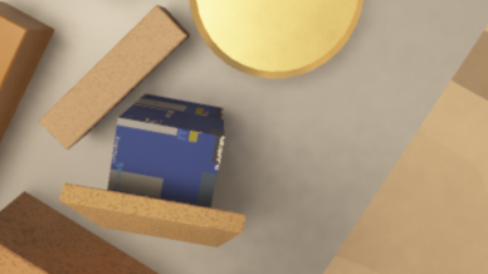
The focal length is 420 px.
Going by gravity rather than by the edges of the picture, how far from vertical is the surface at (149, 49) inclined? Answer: Approx. 90°.
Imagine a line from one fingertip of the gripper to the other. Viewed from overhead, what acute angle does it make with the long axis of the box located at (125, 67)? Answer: Approx. 45°.
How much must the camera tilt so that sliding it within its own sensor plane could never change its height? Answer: Approx. 15°.
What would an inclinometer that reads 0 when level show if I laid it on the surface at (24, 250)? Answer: Approx. 89°.
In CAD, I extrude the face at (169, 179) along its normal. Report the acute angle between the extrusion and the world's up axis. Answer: Approx. 0°.
